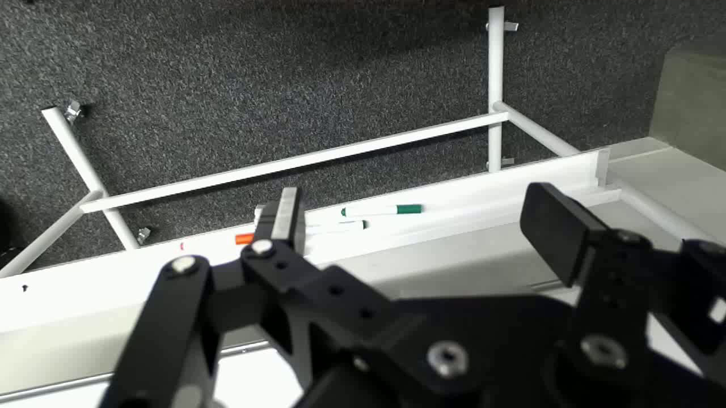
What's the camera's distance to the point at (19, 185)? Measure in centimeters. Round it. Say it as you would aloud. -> one hundred thirty-three centimetres
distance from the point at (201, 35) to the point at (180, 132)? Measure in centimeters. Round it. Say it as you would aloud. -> thirty-one centimetres
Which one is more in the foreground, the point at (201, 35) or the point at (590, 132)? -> the point at (201, 35)
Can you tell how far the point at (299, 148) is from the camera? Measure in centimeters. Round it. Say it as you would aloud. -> one hundred thirty-two centimetres
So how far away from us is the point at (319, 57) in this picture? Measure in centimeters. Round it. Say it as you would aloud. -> one hundred eighteen centimetres
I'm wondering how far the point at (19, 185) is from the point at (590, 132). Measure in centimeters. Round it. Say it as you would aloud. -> two hundred four centimetres
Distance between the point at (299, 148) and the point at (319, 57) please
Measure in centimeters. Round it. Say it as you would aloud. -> thirty centimetres
